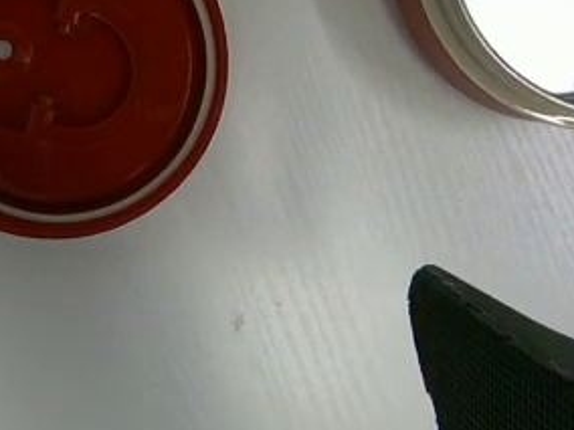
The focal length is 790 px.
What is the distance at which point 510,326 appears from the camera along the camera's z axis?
0.117 m

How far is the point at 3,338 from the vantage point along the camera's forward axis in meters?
0.276

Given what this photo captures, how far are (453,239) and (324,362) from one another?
0.064 metres

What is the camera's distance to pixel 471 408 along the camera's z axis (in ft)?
0.409

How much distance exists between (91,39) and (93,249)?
0.242 ft

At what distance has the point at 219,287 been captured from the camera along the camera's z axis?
0.284 meters

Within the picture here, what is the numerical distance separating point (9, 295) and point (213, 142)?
0.092 m

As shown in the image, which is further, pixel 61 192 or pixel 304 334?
pixel 304 334

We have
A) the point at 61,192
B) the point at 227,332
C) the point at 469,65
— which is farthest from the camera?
the point at 227,332

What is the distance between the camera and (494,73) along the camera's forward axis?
239 mm

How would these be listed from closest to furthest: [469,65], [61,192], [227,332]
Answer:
[469,65] < [61,192] < [227,332]

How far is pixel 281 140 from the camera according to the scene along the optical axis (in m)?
0.278

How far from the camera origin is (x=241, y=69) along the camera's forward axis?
27.2 centimetres

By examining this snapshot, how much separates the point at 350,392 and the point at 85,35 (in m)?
0.159

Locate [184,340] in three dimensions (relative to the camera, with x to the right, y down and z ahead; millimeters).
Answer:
(-37, 45, 285)

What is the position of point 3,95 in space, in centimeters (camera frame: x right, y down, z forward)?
(-9.8, -4.1, 26.1)

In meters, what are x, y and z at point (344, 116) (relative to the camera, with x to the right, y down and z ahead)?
(0.019, -0.035, 0.280)

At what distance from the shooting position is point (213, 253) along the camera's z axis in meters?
0.281

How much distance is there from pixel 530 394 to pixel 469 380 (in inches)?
0.84

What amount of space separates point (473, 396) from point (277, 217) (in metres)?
0.164

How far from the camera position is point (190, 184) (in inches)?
10.90

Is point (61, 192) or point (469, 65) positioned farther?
point (61, 192)

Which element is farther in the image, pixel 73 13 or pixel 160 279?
pixel 160 279
